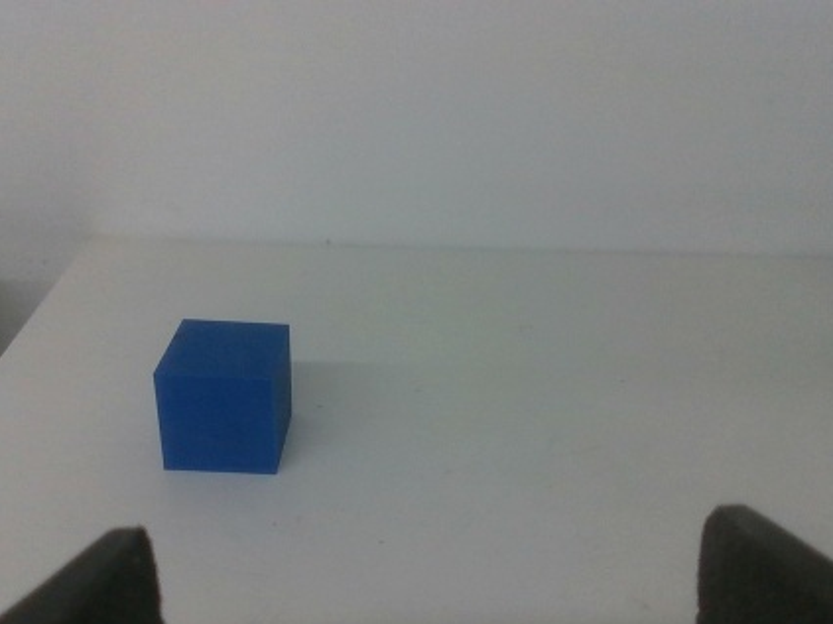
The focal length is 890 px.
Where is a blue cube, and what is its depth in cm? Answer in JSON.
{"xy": [221, 374], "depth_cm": 38.2}
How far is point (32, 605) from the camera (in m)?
0.10
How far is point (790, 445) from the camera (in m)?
0.44
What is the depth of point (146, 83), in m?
0.60
